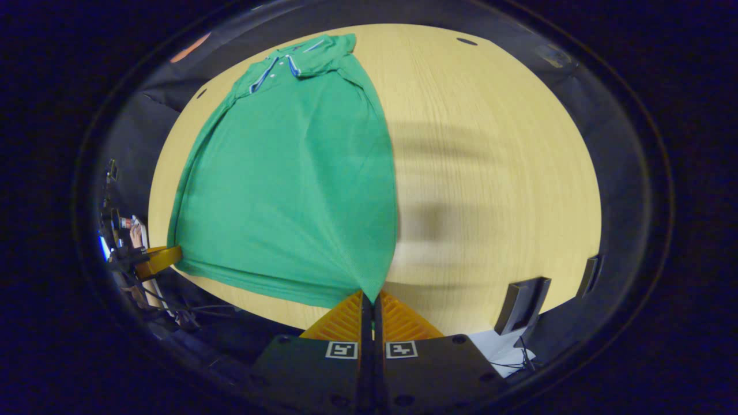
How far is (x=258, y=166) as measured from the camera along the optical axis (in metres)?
0.188

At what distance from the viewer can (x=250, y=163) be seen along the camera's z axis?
0.622ft

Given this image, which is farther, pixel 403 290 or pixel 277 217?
pixel 277 217

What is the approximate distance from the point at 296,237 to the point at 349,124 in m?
0.145

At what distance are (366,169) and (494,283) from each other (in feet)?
0.597

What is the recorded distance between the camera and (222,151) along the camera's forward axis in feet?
0.654

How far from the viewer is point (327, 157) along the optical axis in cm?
17.5

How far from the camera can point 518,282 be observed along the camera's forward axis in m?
0.135

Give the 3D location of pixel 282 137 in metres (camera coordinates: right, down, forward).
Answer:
(-0.105, -0.103, 0.188)

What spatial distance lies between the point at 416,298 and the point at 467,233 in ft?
0.274

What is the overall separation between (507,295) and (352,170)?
8.64 inches

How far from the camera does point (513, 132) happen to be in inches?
6.01

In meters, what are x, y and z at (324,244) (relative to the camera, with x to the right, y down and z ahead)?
(-0.042, 0.033, 0.165)

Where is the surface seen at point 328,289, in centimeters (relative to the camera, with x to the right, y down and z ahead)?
(-3.9, 8.3, 16.1)

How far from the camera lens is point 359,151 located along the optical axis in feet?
0.568

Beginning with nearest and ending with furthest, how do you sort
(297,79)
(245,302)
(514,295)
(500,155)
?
(514,295)
(500,155)
(245,302)
(297,79)

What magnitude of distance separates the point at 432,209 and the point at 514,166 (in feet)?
0.375

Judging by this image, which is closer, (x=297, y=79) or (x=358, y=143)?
(x=358, y=143)

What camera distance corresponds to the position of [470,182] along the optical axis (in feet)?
0.513

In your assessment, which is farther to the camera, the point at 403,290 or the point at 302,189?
the point at 302,189

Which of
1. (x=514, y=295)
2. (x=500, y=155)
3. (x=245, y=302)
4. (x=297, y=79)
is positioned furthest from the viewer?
(x=297, y=79)

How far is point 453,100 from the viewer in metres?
0.167

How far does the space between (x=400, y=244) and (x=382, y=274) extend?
3.4cm
